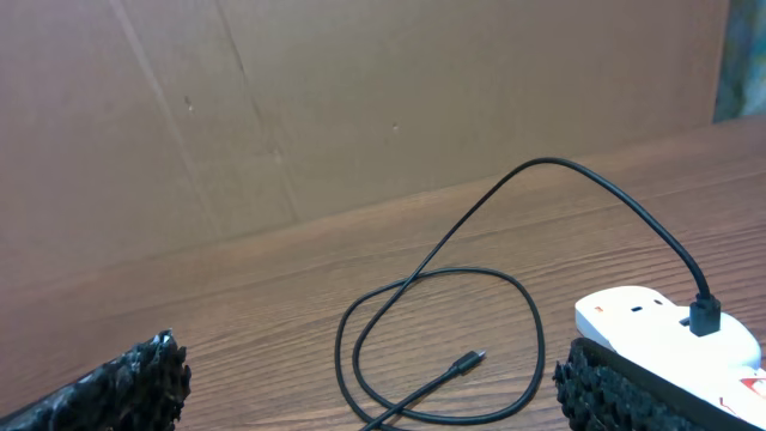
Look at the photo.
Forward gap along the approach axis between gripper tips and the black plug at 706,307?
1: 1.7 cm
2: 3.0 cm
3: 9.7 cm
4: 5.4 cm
3
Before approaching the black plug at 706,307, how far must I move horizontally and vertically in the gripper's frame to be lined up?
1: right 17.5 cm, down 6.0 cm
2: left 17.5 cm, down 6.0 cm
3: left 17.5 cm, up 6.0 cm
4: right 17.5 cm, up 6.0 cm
1
